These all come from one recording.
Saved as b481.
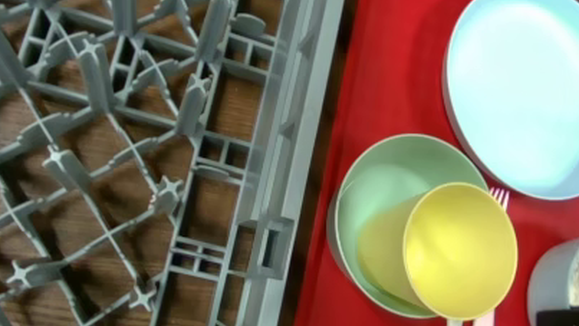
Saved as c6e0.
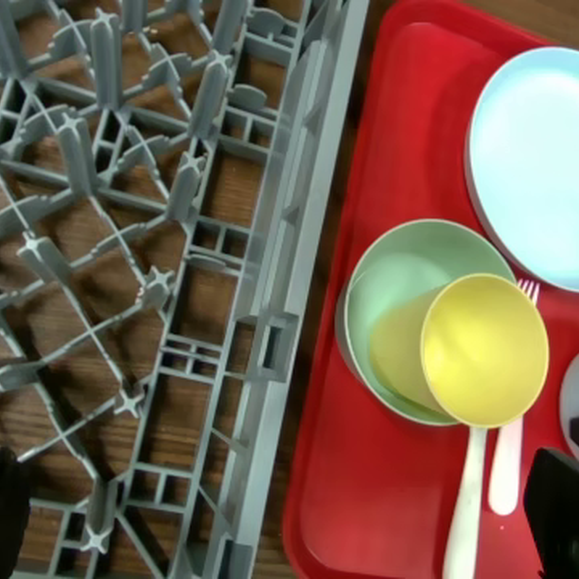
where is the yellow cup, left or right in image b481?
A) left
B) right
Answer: B
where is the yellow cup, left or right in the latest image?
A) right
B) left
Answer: A
